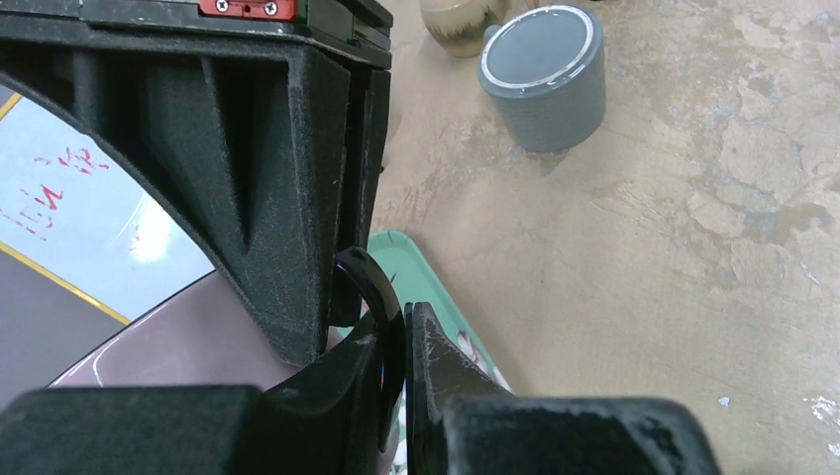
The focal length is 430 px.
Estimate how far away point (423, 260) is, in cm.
38.4
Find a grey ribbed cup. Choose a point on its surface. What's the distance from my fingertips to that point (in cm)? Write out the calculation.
Where the fingertips would meet: pixel (403, 313), depth ~ 14.8 cm
Grey ribbed cup: pixel (541, 64), depth ~ 33.8 cm
Ahead = object depth - fingertip depth = 33.8 - 14.8 = 19.0 cm
Right of the fingertips ~ 9.9 cm
Down from the fingertips ~ -16.6 cm
Total distance = sqrt(ahead**2 + right**2 + down**2) = sqrt(19.0**2 + 9.9**2 + (-16.6)**2) = 27.1 cm
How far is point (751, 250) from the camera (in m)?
0.286
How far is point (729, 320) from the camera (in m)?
0.274
